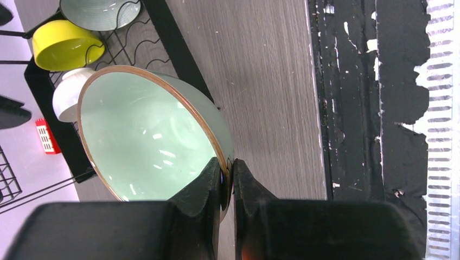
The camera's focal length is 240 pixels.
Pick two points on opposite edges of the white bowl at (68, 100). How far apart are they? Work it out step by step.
Real span ≈ 9.3 cm
Edge pixels: (60, 120), (79, 68)
Span in pixels = √((79 − 60)² + (120 − 68)²) = 55 px
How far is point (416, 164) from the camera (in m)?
0.26
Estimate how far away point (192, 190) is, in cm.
8.6
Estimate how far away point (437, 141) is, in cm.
24.8
